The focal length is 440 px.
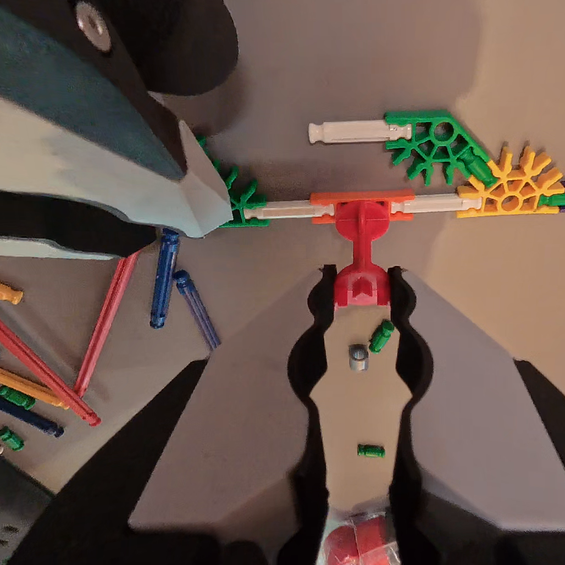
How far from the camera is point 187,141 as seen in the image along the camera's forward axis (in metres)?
0.107

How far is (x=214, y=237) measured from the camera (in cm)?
18.4

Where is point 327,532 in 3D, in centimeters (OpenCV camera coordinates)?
(4.0, 21.3, 35.9)

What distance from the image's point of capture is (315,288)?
11.9 centimetres

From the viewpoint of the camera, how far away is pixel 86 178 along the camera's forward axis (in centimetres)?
9.5

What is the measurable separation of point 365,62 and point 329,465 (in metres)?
0.248

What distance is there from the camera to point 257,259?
18.9 centimetres

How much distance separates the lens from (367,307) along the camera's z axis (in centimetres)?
19.8

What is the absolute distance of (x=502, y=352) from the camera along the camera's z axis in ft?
0.289

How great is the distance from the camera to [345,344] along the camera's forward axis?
21.6 cm

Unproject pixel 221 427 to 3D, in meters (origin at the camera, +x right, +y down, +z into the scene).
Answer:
(-0.010, 0.026, 0.079)

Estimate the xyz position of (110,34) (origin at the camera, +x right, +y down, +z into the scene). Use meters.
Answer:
(-0.023, -0.034, 0.070)

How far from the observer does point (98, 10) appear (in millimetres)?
69
